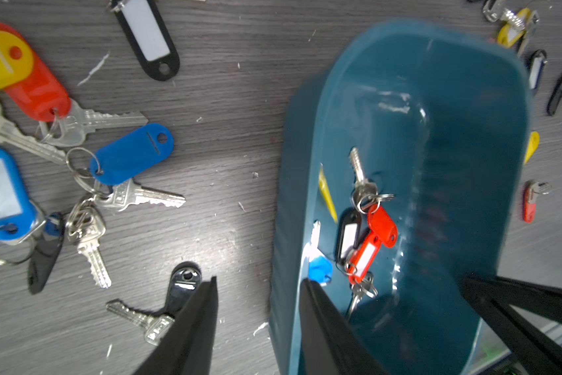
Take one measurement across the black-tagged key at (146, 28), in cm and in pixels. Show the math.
Real span ≈ 2.2 cm
Edges: (127, 39), (162, 20)
Span in the image = √((162 - 127)² + (39 - 20)²) = 40 px
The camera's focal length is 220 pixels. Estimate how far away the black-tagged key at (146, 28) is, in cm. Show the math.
Distance from the camera = focal length × real span / span in the image = 220 × 2.2 / 40 = 12.1 cm
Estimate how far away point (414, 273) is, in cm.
20.5
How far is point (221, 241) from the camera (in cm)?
16.5
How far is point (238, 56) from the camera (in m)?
0.15
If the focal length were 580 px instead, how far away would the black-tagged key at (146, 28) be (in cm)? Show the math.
Distance from the camera = focal length × real span / span in the image = 580 × 2.2 / 40 = 31.9 cm
